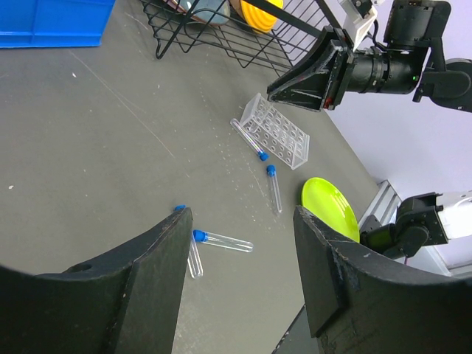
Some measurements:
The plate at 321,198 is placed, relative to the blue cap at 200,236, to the right in this shot.
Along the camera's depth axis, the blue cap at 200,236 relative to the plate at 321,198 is closer.
